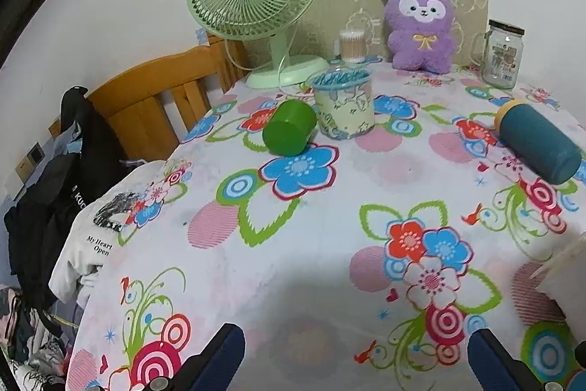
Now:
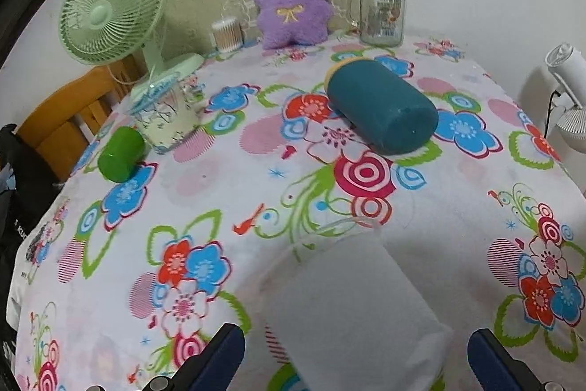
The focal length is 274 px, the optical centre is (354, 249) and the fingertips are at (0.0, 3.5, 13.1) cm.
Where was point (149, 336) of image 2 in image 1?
[389, 309]
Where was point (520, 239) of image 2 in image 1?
out of view
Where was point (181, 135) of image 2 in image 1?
[366, 126]
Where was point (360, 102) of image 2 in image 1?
[537, 141]
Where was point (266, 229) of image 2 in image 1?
[490, 224]
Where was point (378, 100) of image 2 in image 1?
[552, 142]
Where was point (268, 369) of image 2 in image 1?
[520, 331]
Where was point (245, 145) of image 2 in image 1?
[439, 152]
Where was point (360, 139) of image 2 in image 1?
[528, 168]
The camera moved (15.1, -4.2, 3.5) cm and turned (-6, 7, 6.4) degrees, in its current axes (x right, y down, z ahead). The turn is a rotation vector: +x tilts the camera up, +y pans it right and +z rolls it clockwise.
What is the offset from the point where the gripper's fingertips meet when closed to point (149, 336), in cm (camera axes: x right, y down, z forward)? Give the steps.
In image 1: (389, 309)
Lens distortion: too large to triangulate
Depth ≈ 14.7 cm
Right of the camera ≈ -14.6 cm
Down from the camera ≈ 6.2 cm
From the fingertips = (right, down, depth) − fingertips = (-14.6, 6.2, 14.7) − (0.0, 3.5, 13.1) = (-14.6, 2.7, 1.6) cm
Is that point where the fingertips would close? no
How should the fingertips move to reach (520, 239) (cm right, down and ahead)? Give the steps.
In image 1: out of view, so can't triangulate
Depth ≈ 18.5 cm
Right of the camera ≈ 13.0 cm
Down from the camera ≈ -0.8 cm
From the fingertips = (right, down, depth) − fingertips = (13.0, -0.8, 18.5) − (0.0, 3.5, 13.1) = (13.0, -4.3, 5.4) cm
Is that point where the fingertips would close? no
